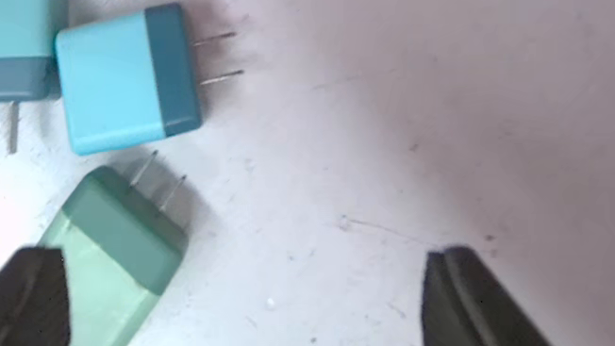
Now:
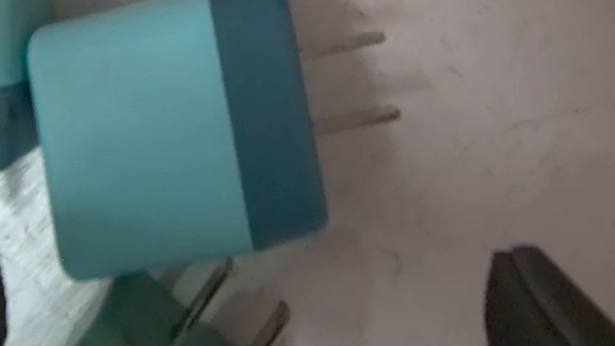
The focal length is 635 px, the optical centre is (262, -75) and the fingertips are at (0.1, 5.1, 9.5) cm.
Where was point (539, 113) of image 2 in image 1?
[327, 79]
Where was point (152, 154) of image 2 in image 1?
[115, 90]
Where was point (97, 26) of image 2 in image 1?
[89, 30]
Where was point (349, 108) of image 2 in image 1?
[216, 69]
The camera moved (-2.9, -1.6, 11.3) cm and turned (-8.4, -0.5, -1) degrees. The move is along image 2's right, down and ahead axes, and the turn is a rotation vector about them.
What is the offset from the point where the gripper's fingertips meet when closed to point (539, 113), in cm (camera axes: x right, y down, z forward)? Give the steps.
Same point in image 1: (327, 79)
Lens distortion: small
Corrected for the turn = (327, 79) rotated by (8.4, 0.5, 1) degrees = (329, -16)
Parallax in x = 329 - 539 = -210 px
Pixels from centre = 329 - 262 = 67 px
Depth = (focal length * move right - pixels from centre * move ahead) / parallax = (635 * (-2.9) - 67 * 11.3) / (-210) = (-1841.5 - 757.1) / (-210) = -2598.6 / (-210) = 12.4 cm
Right of the camera ≈ 5.4 cm
Down from the camera ≈ 3.4 cm
Offset = (right, down, depth) - fingertips = (5.4, 3.4, 12.4) - (0.1, 5.1, 9.5) = (5.3, -1.7, 2.9) cm
Between the fingers? no
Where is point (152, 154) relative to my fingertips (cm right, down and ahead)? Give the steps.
Same point in image 1: (115, 90)
Lens distortion: small
Corrected for the turn = (115, 90) rotated by (8.4, 0.5, 1) degrees = (123, -9)
Parallax in y = -9 - 154 = -163 px
Pixels from centre = -9 - (-75) = 66 px
Depth = (focal length * move down - pixels from centre * move ahead) / parallax = (635 * (-1.6) - 66 * 11.3) / (-163) = (-1016 - 745.8) / (-163) = -1761.8 / (-163) = 10.8 cm
Right of the camera ≈ -1.9 cm
Down from the camera ≈ 3.7 cm
Offset = (right, down, depth) - fingertips = (-1.9, 3.7, 10.8) - (0.1, 5.1, 9.5) = (-2.0, -1.4, 1.3) cm
Between the fingers? no
